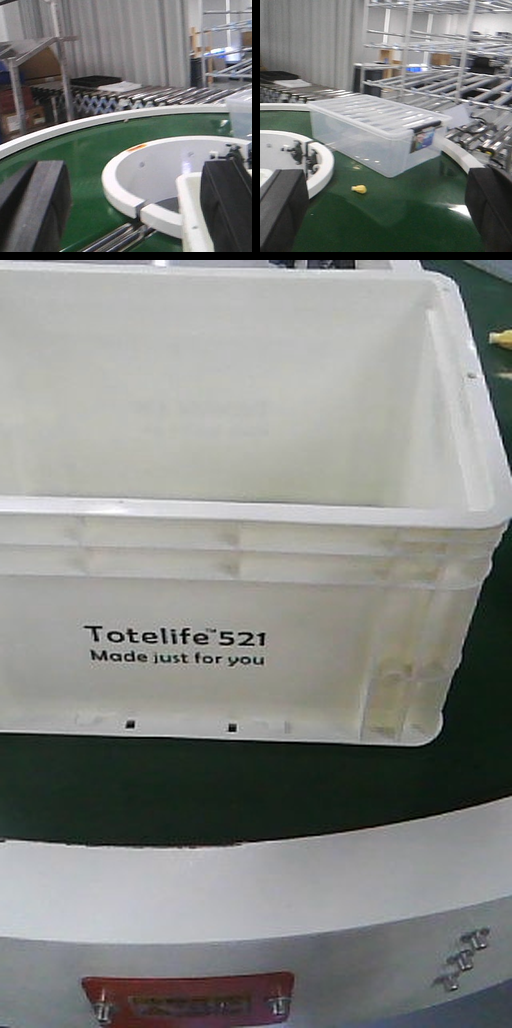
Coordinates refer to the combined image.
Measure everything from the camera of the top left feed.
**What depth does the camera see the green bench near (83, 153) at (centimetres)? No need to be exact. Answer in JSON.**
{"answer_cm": 132}

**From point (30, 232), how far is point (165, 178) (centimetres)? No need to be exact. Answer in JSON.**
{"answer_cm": 118}

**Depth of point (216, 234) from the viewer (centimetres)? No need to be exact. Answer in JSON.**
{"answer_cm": 10}

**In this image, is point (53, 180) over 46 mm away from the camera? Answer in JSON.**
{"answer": true}

